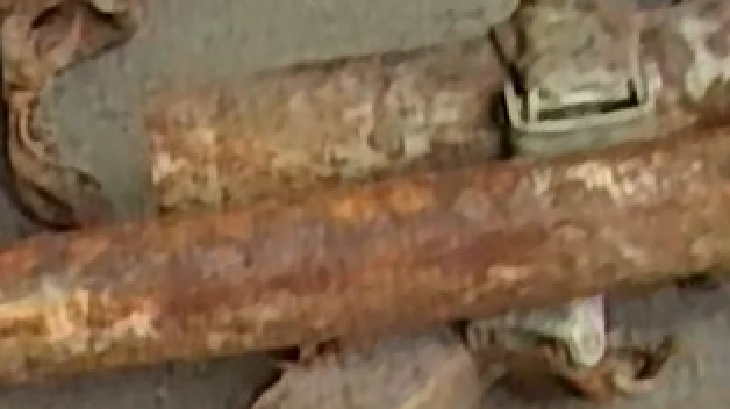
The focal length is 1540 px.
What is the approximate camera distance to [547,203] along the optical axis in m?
0.48

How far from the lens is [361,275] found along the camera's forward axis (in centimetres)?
48.1

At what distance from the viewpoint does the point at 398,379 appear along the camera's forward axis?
0.55 metres

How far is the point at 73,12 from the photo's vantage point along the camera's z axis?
68.4 cm

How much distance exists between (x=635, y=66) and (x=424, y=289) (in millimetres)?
104

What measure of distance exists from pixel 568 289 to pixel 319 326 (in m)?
0.08

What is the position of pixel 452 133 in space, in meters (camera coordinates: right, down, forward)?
(0.029, -0.024, 0.525)

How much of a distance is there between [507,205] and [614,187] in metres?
0.03

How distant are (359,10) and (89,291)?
0.29m

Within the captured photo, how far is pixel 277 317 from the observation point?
1.596ft

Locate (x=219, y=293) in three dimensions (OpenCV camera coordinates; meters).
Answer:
(-0.046, 0.028, 0.483)

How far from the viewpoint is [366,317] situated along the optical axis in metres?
0.49

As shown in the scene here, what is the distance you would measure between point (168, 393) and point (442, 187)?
17.0 centimetres

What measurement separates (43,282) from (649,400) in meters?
0.24

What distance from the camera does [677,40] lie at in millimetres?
524

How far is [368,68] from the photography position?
533 millimetres

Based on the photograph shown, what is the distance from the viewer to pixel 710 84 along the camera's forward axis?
0.52 meters

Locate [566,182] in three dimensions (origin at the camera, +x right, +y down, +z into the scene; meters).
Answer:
(0.062, -0.007, 0.485)
